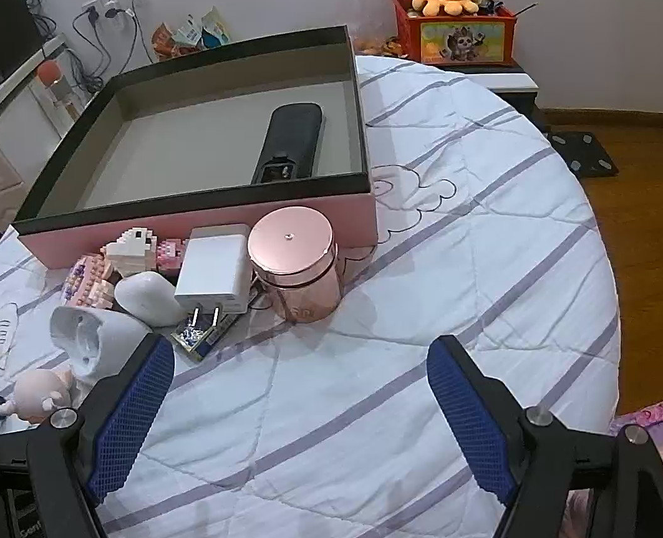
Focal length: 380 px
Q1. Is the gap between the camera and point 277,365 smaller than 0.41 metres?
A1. yes

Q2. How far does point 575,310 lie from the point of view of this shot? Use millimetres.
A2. I'd estimate 184 millimetres.

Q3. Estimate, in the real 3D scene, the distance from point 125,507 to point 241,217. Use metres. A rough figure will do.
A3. Around 0.18 metres, point to point.

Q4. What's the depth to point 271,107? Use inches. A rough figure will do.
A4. It's 13 inches away.

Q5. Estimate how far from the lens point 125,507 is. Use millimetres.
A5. About 152 millimetres from the camera.

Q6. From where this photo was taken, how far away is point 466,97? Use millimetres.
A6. Depth: 306 millimetres.

